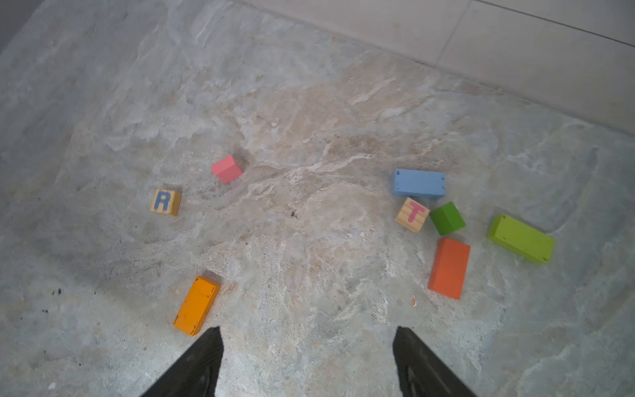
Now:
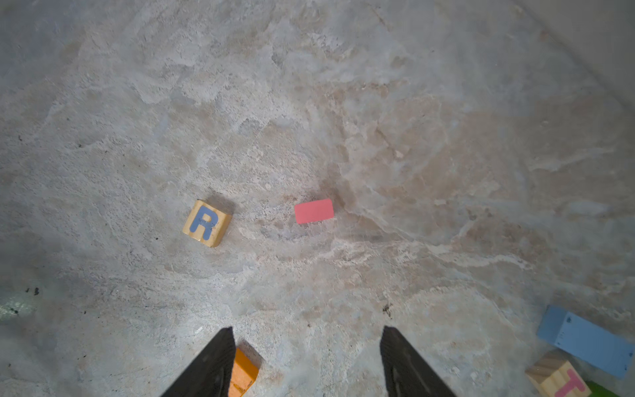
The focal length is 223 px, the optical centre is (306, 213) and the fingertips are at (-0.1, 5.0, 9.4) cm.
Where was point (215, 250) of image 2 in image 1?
[175, 219]
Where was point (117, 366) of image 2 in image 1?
[122, 322]
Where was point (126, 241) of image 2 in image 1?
[116, 236]
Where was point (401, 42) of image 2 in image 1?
[258, 68]
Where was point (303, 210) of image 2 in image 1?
[216, 166]
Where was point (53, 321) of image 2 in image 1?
[73, 307]
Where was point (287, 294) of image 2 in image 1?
[227, 229]
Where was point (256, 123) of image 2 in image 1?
[185, 138]
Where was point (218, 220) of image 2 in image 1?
[171, 196]
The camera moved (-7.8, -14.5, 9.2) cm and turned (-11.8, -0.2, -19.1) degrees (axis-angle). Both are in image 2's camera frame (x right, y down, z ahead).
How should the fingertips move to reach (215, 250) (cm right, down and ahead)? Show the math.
Same point in image 1: (175, 219)
Lens distortion: small
Corrected for the turn = (175, 219) rotated by (11.8, 0.2, 19.1) degrees = (184, 128)
Disparity in y = 128 - 250 = -122 px
Pixels from centre = 128 - 213 = -85 px
Depth = (focal length * move down - pixels from centre * move ahead) / disparity = (223 * (-14.5) - (-85) * 9.2) / (-122) = (-3233.5 - (-782)) / (-122) = -2451.5 / (-122) = 20.1 cm
Right of the camera ≈ -8.1 cm
Down from the camera ≈ 3.1 cm
From the fingertips = (right, down, depth) - fingertips = (-8.1, 3.1, 20.1) - (-0.1, 5.0, 9.4) = (-8.0, -1.9, 10.7) cm
Is that point where the fingertips would close? no
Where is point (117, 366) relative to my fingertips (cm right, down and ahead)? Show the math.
Same point in image 1: (122, 322)
Lens distortion: small
Corrected for the turn = (122, 322) rotated by (11.8, 0.2, 19.1) degrees = (115, 209)
Disparity in y = 209 - 366 = -157 px
Pixels from centre = 209 - 213 = -4 px
Depth = (focal length * move down - pixels from centre * move ahead) / disparity = (223 * (-14.5) - (-4) * 9.2) / (-157) = (-3233.5 - (-36.8)) / (-157) = -3196.7 / (-157) = 20.4 cm
Right of the camera ≈ -17.4 cm
Down from the camera ≈ 13.1 cm
From the fingertips = (right, down, depth) - fingertips = (-17.4, 13.1, 20.4) - (-0.1, 5.0, 9.4) = (-17.3, 8.1, 11.0) cm
Is that point where the fingertips would close? no
